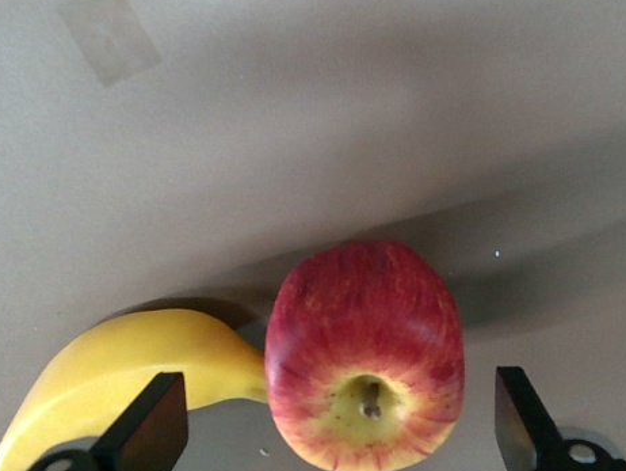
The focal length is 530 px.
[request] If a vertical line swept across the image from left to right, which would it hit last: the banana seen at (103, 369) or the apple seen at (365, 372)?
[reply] the apple
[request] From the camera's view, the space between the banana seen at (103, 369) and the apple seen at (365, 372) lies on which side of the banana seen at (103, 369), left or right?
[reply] right
